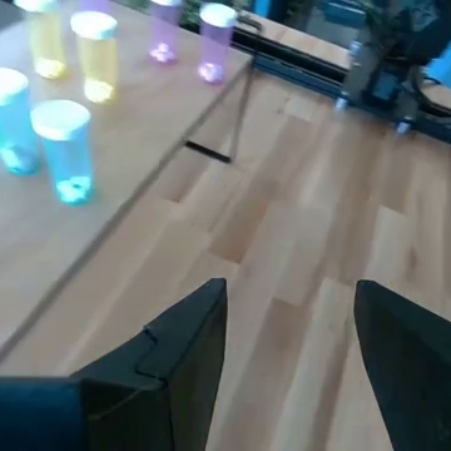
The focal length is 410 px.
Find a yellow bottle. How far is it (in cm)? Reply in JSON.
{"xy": [93, 25], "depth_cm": 27.5}
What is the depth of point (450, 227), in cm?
52.8
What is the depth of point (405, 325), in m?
0.08
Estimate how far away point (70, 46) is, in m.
0.35
